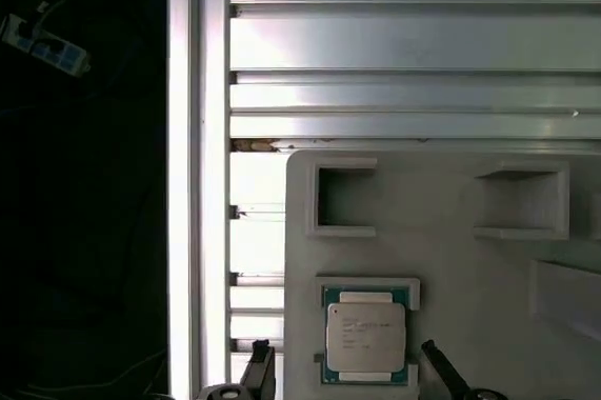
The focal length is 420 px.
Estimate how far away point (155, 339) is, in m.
1.086
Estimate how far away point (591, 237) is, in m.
0.238
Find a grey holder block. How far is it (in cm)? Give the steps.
Pixel: (524, 194)
Edge pixels: (481, 200), (568, 200)
Size in the image = 568 − 481 = 87 px
Physical size ≈ 4.7 cm
Distance = focal length × physical size ÷ size in the image = 420 × 4.7 ÷ 87 = 22.7 cm
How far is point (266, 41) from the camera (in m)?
0.246
